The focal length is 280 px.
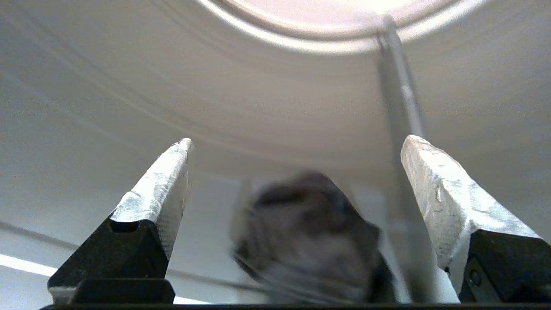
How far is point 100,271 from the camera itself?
61 millimetres

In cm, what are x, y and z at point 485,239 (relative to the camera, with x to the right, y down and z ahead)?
(4.9, 2.0, 6.6)

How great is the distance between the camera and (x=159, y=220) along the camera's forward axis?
79mm

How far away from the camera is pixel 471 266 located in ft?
0.237

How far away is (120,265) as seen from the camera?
0.206 feet

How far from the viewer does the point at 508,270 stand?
6.1 centimetres

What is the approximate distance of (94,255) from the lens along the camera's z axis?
0.213 feet

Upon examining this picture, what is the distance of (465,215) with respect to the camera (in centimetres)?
7.3

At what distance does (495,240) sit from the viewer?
6.6cm

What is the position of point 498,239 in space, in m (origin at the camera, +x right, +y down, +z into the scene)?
(0.052, 0.020, 0.066)
